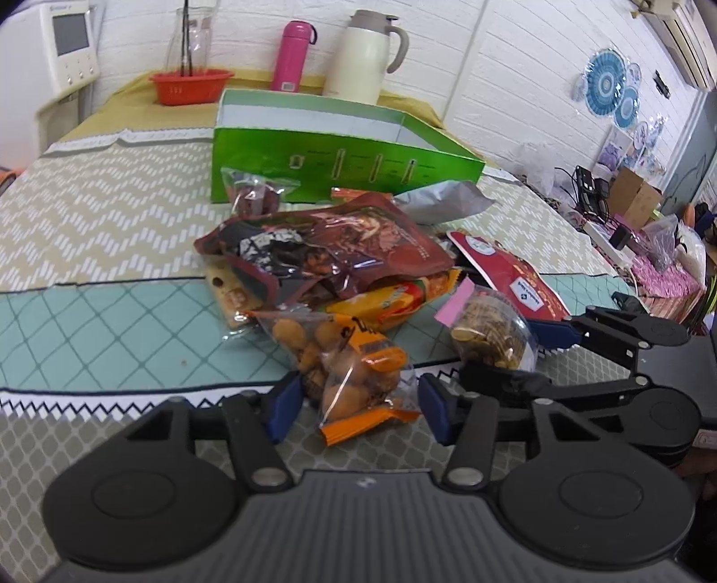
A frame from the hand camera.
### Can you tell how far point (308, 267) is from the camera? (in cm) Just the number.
19.2

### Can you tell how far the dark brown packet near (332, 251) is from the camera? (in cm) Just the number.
20.3

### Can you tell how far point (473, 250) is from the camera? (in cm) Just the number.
26.5

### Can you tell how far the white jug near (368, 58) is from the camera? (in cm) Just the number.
60.0

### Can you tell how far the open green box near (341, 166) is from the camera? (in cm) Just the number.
28.5

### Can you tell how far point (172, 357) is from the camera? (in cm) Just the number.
15.6

